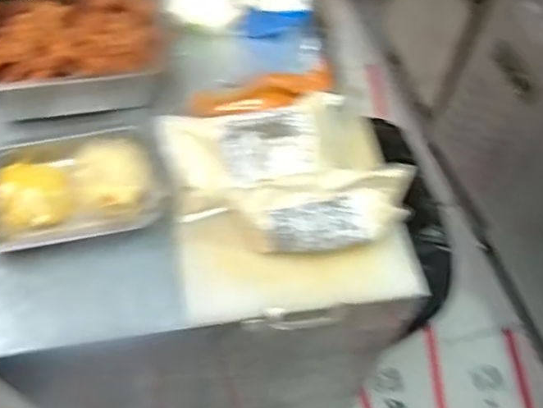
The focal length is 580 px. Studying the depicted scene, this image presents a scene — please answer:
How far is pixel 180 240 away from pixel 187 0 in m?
0.405

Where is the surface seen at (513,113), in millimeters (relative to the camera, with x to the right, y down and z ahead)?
(517, -193, 1349)

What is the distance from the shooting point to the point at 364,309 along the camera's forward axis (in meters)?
0.770

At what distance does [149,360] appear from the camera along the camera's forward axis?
1.314m

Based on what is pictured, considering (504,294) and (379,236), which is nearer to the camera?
(379,236)

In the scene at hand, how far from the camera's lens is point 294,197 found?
76.4cm

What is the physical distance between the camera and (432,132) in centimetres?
166.4

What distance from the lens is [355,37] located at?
6.375 feet

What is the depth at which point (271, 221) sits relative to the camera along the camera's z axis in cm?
74.8

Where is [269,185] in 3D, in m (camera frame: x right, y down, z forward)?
(-0.005, -0.023, 0.772)

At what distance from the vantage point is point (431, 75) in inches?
63.67

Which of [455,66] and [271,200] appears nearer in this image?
[271,200]

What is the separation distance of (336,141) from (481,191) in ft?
2.711

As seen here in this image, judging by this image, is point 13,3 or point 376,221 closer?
point 376,221

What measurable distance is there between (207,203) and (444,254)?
1.505 feet

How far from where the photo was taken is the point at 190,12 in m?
0.934

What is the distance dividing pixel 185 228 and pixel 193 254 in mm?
39

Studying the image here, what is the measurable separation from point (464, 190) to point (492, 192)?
0.112m

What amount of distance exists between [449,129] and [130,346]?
98.8 centimetres

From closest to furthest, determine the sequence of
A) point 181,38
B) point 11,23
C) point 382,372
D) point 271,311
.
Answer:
point 271,311, point 11,23, point 181,38, point 382,372

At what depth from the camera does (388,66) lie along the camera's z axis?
1.865m

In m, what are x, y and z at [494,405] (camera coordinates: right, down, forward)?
(0.515, 0.473, 1.429)

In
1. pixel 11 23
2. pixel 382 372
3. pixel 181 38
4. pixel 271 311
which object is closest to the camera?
pixel 271 311
